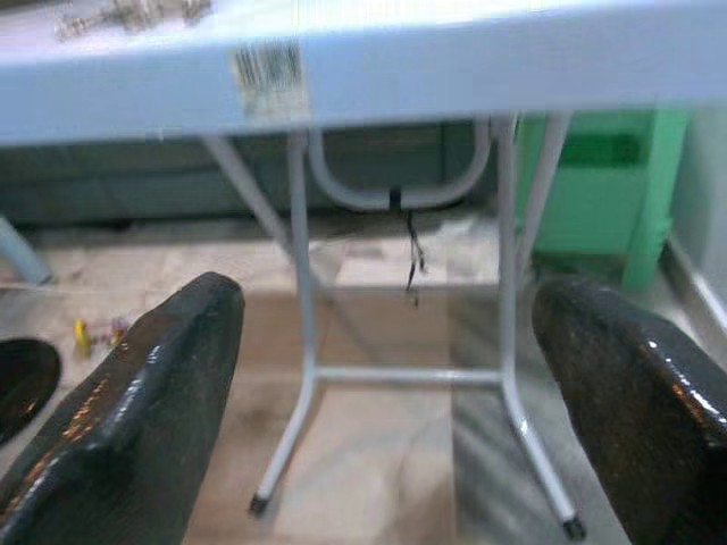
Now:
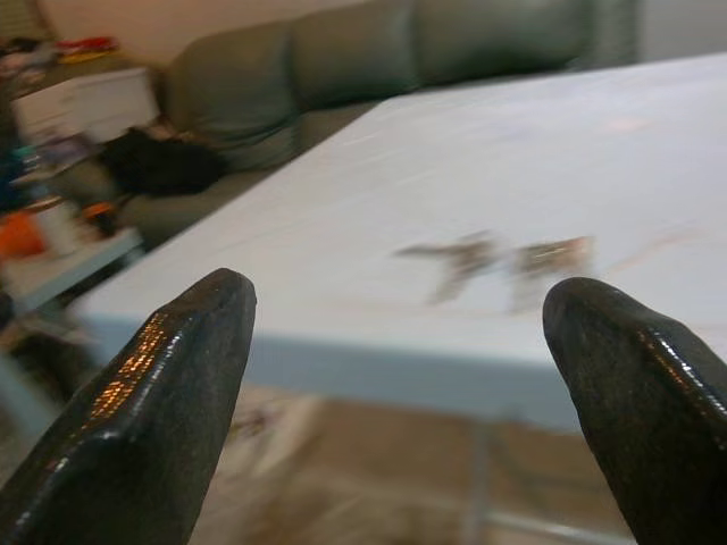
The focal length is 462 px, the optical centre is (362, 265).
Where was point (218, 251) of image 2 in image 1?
out of view
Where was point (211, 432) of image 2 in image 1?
on the gripper
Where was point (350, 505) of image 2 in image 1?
hidden
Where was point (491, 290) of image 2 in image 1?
[92, 26]
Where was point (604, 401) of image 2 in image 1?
on the gripper
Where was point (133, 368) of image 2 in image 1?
on the gripper
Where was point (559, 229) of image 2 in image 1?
out of view
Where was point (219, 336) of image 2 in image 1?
on the gripper
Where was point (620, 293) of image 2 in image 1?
on the gripper
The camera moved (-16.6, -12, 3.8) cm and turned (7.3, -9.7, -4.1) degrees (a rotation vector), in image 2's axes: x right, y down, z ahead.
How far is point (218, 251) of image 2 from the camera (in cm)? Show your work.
Same point in image 1: out of view, so can't triangulate
Depth ≈ 37.1 cm
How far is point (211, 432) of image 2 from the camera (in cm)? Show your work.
Same point in image 1: it moves with the camera, so can't triangulate
Depth ≈ 7.6 cm
